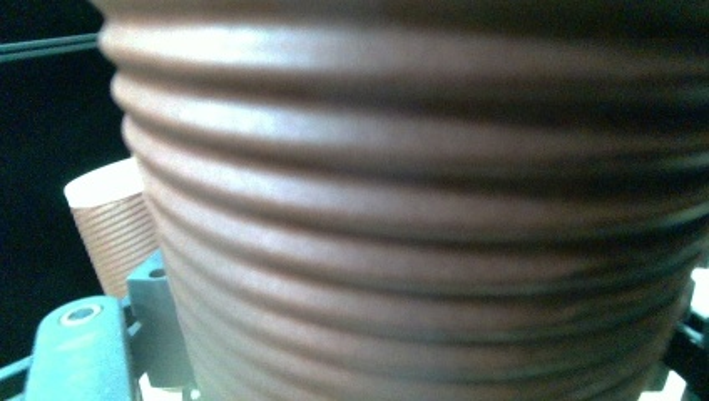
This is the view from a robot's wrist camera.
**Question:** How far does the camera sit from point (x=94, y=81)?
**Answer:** about 1067 millimeters

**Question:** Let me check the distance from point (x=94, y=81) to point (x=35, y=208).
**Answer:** about 397 millimeters

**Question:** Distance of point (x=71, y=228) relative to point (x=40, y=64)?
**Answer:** about 449 millimeters

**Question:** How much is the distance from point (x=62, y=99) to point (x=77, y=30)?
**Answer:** about 216 millimeters

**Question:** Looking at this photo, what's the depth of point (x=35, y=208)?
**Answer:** about 956 millimeters

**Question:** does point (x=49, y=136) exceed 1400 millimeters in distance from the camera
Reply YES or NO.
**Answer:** NO

